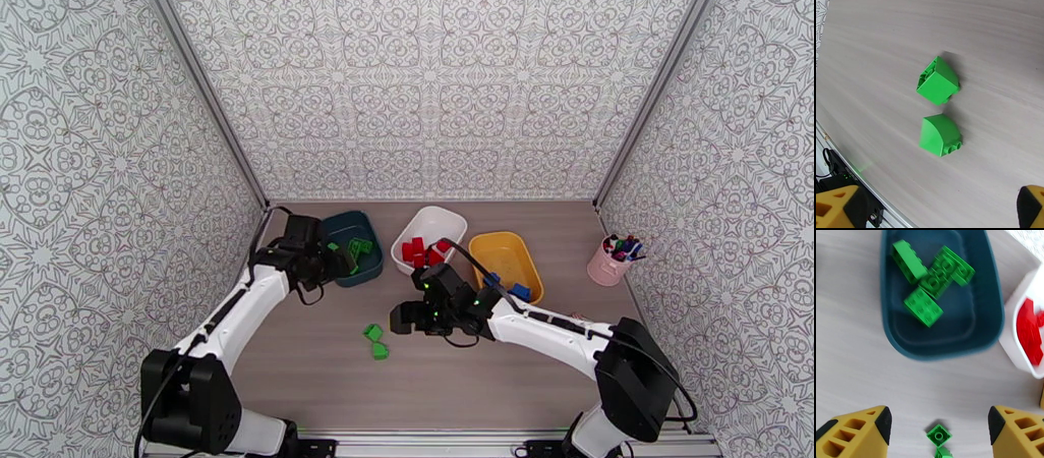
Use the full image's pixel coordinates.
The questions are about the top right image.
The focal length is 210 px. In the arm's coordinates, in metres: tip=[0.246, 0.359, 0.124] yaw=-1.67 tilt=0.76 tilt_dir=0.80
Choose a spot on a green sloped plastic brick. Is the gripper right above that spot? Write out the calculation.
Green sloped plastic brick: pixel (938, 79)
Where the gripper would land: (1021, 145)
Error right in the image ≈ -0.072 m
Error up in the image ≈ 0.059 m
Image right, in the arm's axes = (cos(yaw), sin(yaw)) = (cos(-1.67), sin(-1.67)) = (-0.099, -0.995)
Image up, in the arm's axes = (-sin(yaw), cos(yaw)) = (0.995, -0.099)
Move = error right × image right + error up × image up = -0.072 × (-0.099, -0.995) + 0.059 × (0.995, -0.099) = (0.066, 0.066) m
Target = tip + move = (0.246, 0.359) + (0.066, 0.066) = (0.312, 0.425) m
Length of the move = √(0.066² + 0.066²) = 0.093 m
Lined up (within 0.02 m)? 0.093 ≥ 0.02, so no
